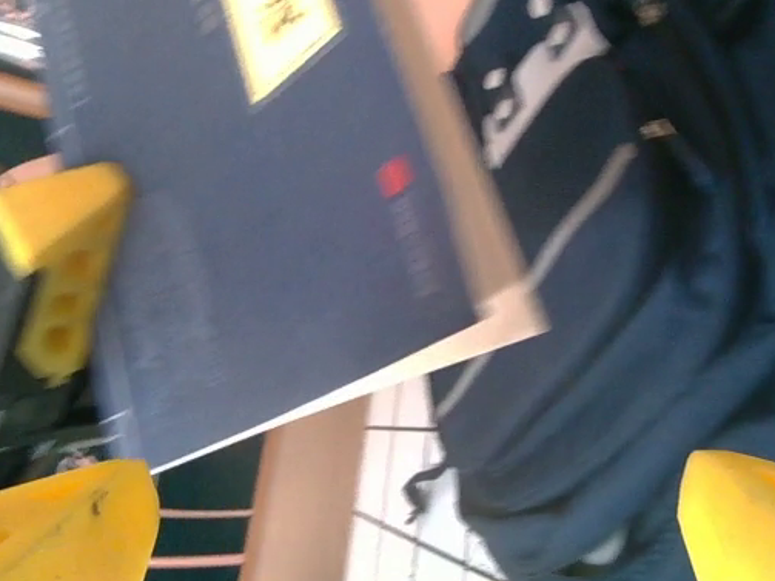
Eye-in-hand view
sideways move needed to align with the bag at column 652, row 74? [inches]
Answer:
4.5 in right.
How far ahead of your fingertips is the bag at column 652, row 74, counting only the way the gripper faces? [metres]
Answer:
Roughly 0.227 m.
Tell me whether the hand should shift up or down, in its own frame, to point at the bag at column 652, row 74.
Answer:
Up.
